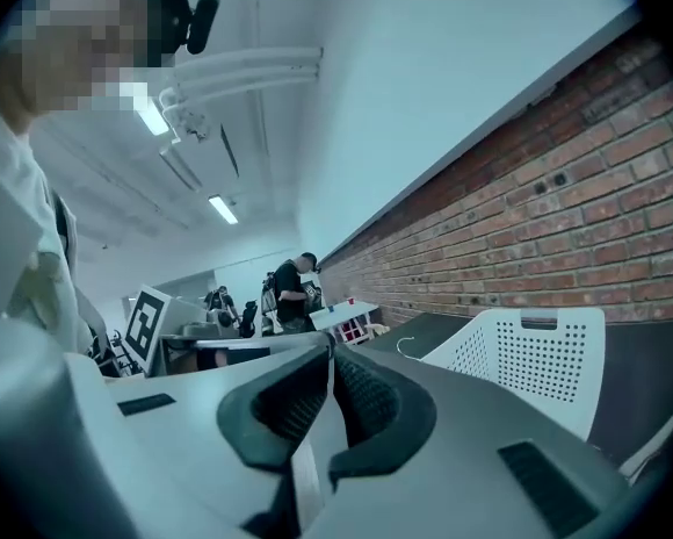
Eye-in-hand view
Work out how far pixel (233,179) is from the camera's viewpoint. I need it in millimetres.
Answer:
About 2083 millimetres.
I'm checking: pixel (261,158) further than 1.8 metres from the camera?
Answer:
yep
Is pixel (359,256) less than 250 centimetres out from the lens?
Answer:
yep
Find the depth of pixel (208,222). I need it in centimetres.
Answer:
366.7 centimetres or so.
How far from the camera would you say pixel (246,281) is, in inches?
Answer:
Close to 158.7 inches.
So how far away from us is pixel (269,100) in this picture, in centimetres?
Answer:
Looks like 137.1 centimetres.
